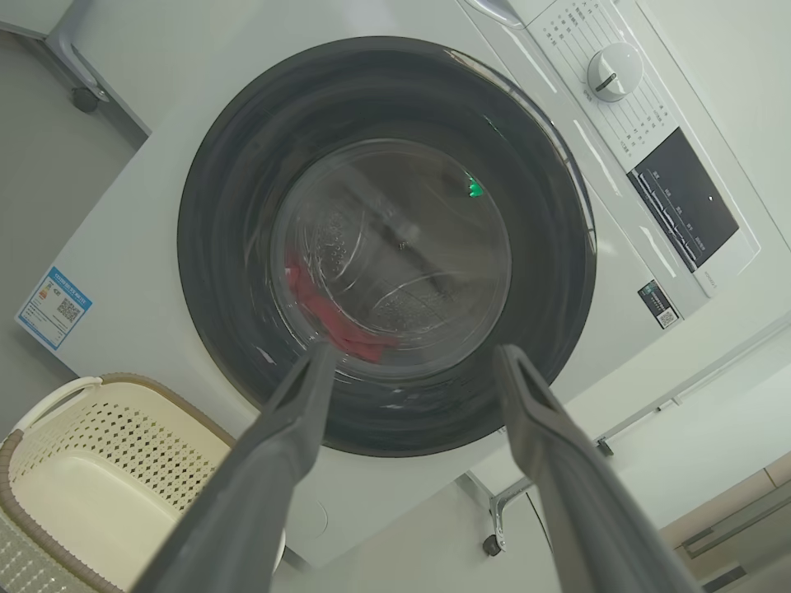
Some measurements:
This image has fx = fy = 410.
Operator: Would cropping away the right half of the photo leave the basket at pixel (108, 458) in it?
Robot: Yes.
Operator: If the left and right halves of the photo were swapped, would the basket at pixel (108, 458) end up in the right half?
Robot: Yes.
